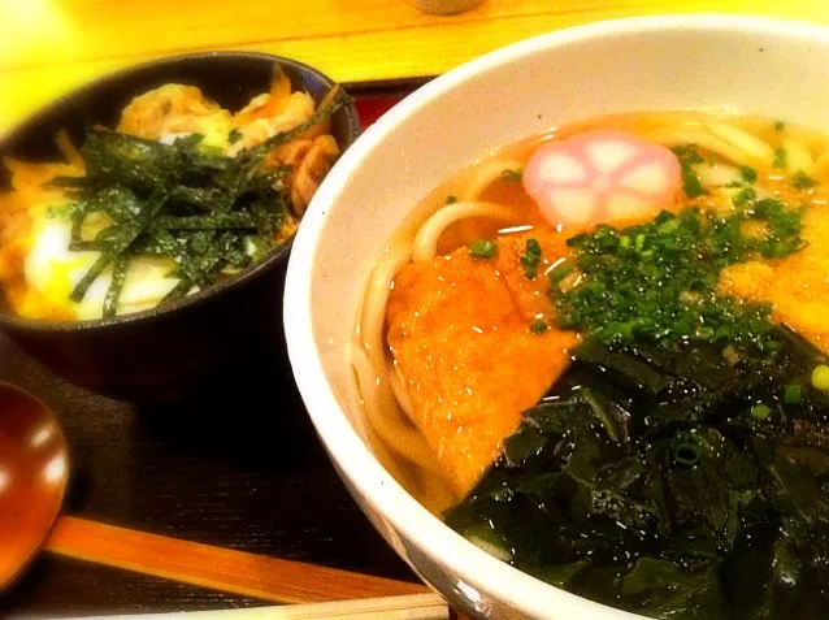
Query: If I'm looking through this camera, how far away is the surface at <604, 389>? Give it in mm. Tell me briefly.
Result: The camera depth at the surface at <604, 389> is 289 millimeters.
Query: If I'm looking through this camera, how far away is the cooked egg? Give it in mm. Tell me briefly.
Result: The camera depth at the cooked egg is 342 millimeters.
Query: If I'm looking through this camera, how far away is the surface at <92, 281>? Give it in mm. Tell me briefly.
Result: The camera depth at the surface at <92, 281> is 336 millimeters.
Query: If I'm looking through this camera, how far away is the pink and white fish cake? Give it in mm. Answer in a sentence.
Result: The camera depth at the pink and white fish cake is 339 millimeters.
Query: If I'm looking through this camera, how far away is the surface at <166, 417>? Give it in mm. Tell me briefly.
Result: The camera depth at the surface at <166, 417> is 343 millimeters.
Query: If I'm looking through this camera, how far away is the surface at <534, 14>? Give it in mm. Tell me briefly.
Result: The camera depth at the surface at <534, 14> is 455 millimeters.
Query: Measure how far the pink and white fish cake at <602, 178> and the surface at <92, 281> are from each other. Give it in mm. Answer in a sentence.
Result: The 3D distance between the pink and white fish cake at <602, 178> and the surface at <92, 281> comes to 139 millimeters.
